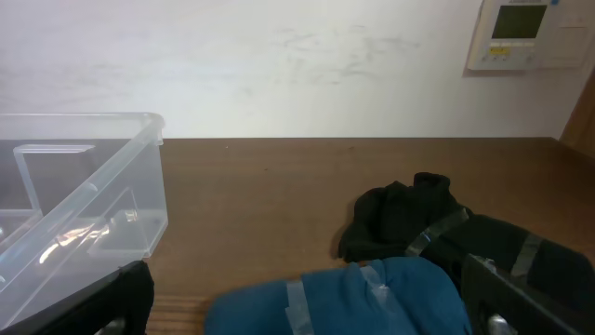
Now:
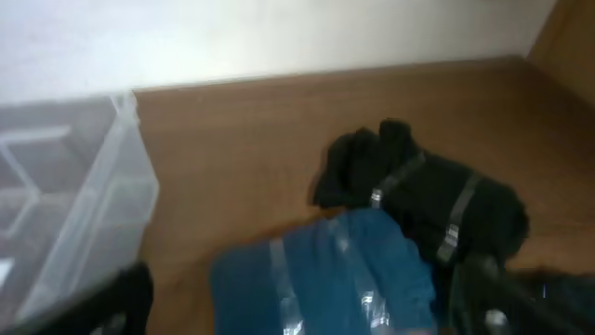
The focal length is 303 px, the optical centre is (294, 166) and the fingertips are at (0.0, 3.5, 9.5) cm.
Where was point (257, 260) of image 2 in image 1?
[270, 299]
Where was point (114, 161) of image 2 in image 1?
[128, 167]
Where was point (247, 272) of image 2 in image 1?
[256, 311]
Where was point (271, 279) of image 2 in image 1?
[286, 322]
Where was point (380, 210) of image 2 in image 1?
[423, 259]
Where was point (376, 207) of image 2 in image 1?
[417, 257]
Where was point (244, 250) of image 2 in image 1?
[253, 289]
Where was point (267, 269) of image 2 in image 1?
[281, 309]
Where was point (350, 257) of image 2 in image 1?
[387, 307]
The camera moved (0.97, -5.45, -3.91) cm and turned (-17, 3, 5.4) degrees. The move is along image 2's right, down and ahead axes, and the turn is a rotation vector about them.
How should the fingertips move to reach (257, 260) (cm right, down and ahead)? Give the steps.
Match in image 1: (270, 299)
Lens distortion: small
Corrected for the turn = (270, 299) rotated by (17, -3, -5.4) degrees = (264, 204)
Disparity in y = 204 - 260 = -56 px
Pixels from centre = 204 - 166 = 38 px
Depth = (focal length * move down - pixels from centre * move ahead) / disparity = (303 * (-5.45) - 38 * (-3.91)) / (-56) = (-1651.35 - (-148.58)) / (-56) = -1502.77 / (-56) = 26.8 cm
Right of the camera = (x - centre x) * depth / focal length = (257 - 294) * 26.8 / 303 = -3.3 cm
Down from the camera = (y - centre y) * depth / focal length = (260 - 166) * 26.8 / 303 = 8.3 cm
From the fingertips = (right, down, depth) - fingertips = (-3.3, 8.3, 26.8) - (0.0, 3.5, 9.5) = (-3.3, 4.8, 17.3) cm
If I closed now, would that point be between the fingertips? no
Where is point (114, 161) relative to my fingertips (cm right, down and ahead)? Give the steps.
Match in image 1: (128, 167)
Lens distortion: small
Corrected for the turn = (128, 167) rotated by (17, -3, -5.4) degrees = (96, 91)
Disparity in y = 91 - 161 = -70 px
Pixels from centre = 91 - 166 = -75 px
Depth = (focal length * move down - pixels from centre * move ahead) / disparity = (303 * (-5.45) - (-75) * (-3.91)) / (-70) = (-1651.35 - 293.25) / (-70) = -1944.6 / (-70) = 27.8 cm
Right of the camera: about -16.7 cm
Down from the camera: about -0.5 cm
From the fingertips = (right, down, depth) - fingertips = (-16.7, -0.5, 27.8) - (0.0, 3.5, 9.5) = (-16.7, -4.0, 18.3) cm
If I closed now, would that point be between the fingertips? no
